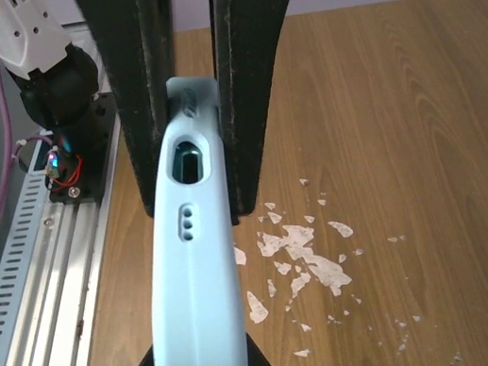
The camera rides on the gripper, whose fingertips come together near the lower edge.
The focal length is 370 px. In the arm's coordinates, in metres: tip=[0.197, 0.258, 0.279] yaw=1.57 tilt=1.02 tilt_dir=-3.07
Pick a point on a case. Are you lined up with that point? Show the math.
Case: pixel (195, 282)
Spot straight below the gripper: (203, 353)
Error right in the image ≈ 0.005 m (measured parallel to the ground, though from here the point appears left of the landing spot)
Error up in the image ≈ -0.002 m
Image right, in the arm's axes = (cos(yaw), sin(yaw)) = (cos(1.57), sin(1.57)) = (0.001, 1.000)
Image up, in the arm's axes = (-sin(yaw), cos(yaw)) = (-1.000, 0.001)
Move = error right * image right + error up * image up = 0.005 * (0.001, 1.000) + (-0.002) * (-1.000, 0.001) = (0.002, 0.005) m
Goal = tip + move = (0.197, 0.258) + (0.002, 0.005) = (0.199, 0.263) m
Length of the move = sqrt(0.002^2 + 0.005^2) = 0.005 m
Lined up (within 0.02 m)? 0.005 < 0.02, so yes
